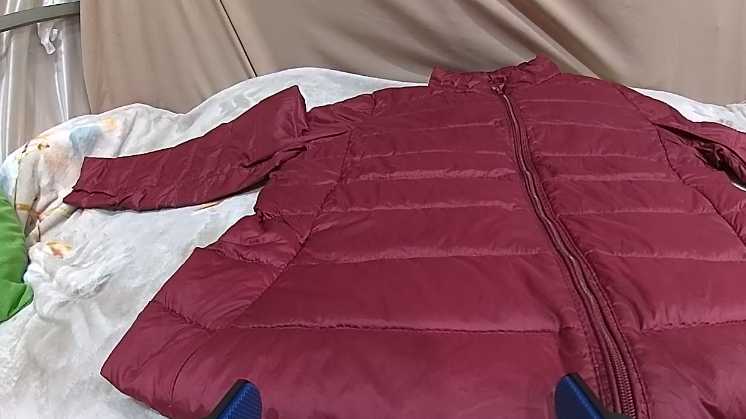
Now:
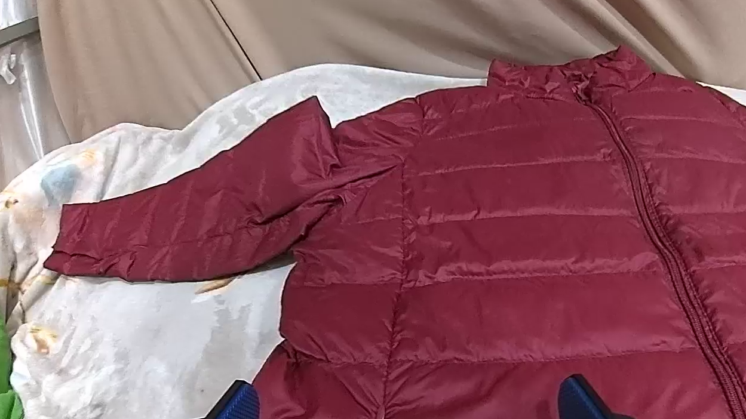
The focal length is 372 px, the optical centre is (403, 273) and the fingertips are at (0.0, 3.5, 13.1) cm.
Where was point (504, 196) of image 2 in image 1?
[414, 144]
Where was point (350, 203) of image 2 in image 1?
[311, 150]
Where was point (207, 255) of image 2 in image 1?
[206, 187]
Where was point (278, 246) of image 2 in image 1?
[258, 176]
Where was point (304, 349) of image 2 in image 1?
[267, 213]
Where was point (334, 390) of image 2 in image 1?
[281, 226]
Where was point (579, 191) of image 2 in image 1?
[469, 141]
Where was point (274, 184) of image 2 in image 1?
[260, 141]
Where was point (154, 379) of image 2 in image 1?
[157, 252]
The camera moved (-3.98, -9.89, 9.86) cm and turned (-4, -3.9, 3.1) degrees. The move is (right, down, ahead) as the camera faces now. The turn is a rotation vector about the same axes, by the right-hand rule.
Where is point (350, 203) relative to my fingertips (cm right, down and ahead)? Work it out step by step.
Match in image 1: (311, 150)
Lens distortion: too large to triangulate
Depth by eye ≈ 26.6 cm
Right of the camera = (x - centre x) · depth / focal length = (350 - 403) · 26.6 / 372 = -3.8 cm
Down from the camera = (y - centre y) · depth / focal length = (203 - 273) · 26.6 / 372 = -5.0 cm
From the fingertips = (right, down, depth) - fingertips = (-3.8, -5.0, 26.6) - (0.0, 3.5, 13.1) = (-3.8, -8.5, 13.5) cm
Between the fingers? no
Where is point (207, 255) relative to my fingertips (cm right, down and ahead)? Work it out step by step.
Match in image 1: (206, 187)
Lens distortion: too large to triangulate
Depth by eye ≈ 28.3 cm
Right of the camera ≈ -16.6 cm
Down from the camera ≈ -1.5 cm
From the fingertips = (right, down, depth) - fingertips = (-16.6, -1.5, 28.3) - (0.0, 3.5, 13.1) = (-16.6, -5.0, 15.2) cm
Between the fingers? no
